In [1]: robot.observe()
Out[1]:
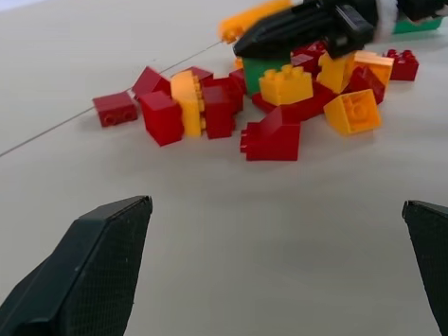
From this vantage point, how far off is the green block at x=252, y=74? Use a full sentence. The camera sees the green block at x=252, y=74 at a depth of 314 mm.
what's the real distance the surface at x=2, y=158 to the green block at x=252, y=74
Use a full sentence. The surface at x=2, y=158 and the green block at x=252, y=74 are 204 mm apart.
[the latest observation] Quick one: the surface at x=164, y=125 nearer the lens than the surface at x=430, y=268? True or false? False
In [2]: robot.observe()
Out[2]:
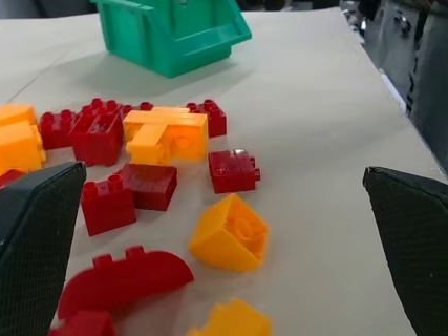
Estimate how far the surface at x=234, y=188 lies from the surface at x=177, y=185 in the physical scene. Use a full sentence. The estimated distance from the surface at x=234, y=188 to the surface at x=177, y=185 is 41 mm.
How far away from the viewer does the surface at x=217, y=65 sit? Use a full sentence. From the lens, the surface at x=217, y=65 is about 516 mm away.
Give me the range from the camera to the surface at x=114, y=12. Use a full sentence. Relative to the camera, the surface at x=114, y=12 sits at a depth of 499 mm.
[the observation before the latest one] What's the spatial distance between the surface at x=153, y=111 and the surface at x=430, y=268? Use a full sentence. The distance separating the surface at x=153, y=111 and the surface at x=430, y=268 is roughly 230 mm.
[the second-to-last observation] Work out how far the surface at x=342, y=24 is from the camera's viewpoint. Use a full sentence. The distance from the camera to the surface at x=342, y=24 is 259 mm.
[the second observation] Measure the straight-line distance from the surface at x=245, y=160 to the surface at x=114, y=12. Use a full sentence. Measured point to point, the surface at x=245, y=160 and the surface at x=114, y=12 are 313 mm apart.
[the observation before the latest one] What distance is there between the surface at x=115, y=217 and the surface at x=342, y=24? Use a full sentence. The vector from the surface at x=115, y=217 to the surface at x=342, y=24 has a length of 235 mm.
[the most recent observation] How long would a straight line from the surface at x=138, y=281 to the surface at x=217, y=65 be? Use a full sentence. A string stretched from the surface at x=138, y=281 to the surface at x=217, y=65 would measure 368 mm.
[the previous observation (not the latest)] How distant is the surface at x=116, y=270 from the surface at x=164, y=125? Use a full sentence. The surface at x=164, y=125 and the surface at x=116, y=270 sit about 217 mm from each other.
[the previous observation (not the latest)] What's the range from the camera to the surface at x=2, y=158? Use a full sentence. The surface at x=2, y=158 lies at roughly 292 mm from the camera.
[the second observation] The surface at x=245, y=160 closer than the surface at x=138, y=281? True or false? False
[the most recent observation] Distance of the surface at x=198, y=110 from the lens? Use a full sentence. The range from the camera to the surface at x=198, y=110 is 343 mm.
